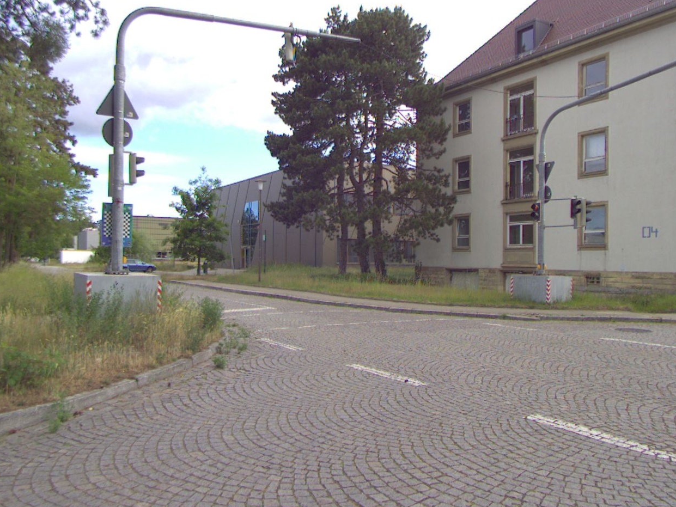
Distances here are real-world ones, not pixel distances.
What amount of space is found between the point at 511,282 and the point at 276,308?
343 inches

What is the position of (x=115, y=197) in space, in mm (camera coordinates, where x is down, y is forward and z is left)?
(-1074, 10480, 4471)

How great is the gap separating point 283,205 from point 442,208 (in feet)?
30.7

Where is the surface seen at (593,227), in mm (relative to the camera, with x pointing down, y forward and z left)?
(-1322, 30013, -13778)

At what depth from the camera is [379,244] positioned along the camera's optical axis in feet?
96.6

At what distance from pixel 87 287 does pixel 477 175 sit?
27163mm

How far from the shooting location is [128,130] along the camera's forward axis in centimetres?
1086

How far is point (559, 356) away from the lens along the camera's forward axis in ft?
26.8

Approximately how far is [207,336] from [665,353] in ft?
24.1

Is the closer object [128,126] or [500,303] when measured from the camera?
[128,126]

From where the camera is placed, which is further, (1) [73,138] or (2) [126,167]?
(1) [73,138]

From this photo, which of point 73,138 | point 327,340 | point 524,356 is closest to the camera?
point 524,356

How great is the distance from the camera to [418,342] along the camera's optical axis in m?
9.37

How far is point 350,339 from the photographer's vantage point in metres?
9.67

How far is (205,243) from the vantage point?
37.0 meters

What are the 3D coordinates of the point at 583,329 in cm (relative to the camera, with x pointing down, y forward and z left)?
(153, 1167, -513)

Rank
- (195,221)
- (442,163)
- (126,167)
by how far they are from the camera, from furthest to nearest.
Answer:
(195,221) → (442,163) → (126,167)

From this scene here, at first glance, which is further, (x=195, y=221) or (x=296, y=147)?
(x=195, y=221)

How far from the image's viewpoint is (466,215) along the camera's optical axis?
33549 mm

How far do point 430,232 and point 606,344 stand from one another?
2659cm

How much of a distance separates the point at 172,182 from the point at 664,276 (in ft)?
98.2

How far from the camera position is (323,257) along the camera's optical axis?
156ft

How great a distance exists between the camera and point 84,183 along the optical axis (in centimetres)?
3576
